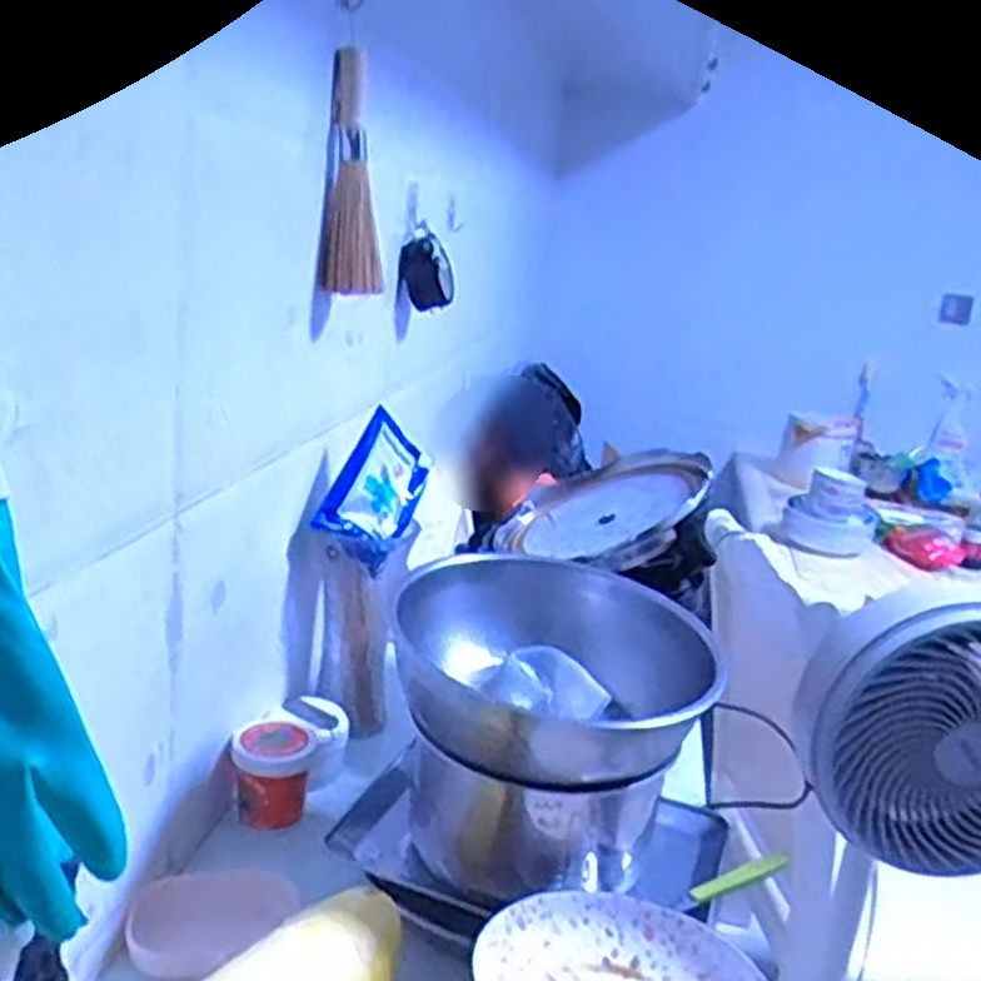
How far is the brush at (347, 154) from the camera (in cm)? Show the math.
Opposite edges: (339, 47), (361, 295)
True size across the view ≈ 24.5 cm
Apparent size = √((361 - 339)² + (295 - 47)²) = 249 px
Focal length ≈ 960 px
Distance = focal length · true size / apparent size = 960 · 24.5 / 249 = 94.5 cm
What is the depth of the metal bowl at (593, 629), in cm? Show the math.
Opposite edges: (396, 669), (723, 671)
True size across the view ≈ 27.8 cm
Apparent size = √((723 - 396)² + (671 - 669)²) = 327 px
Distance = focal length · true size / apparent size = 960 · 27.8 / 327 = 81.6 cm
